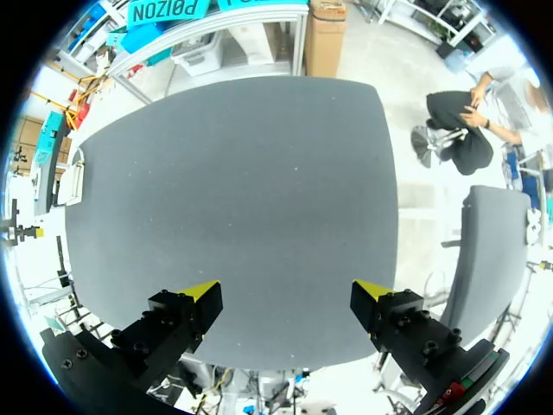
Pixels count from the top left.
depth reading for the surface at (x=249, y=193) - 33.1 centimetres
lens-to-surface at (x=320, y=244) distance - 33.2 centimetres
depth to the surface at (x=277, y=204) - 33.2 centimetres
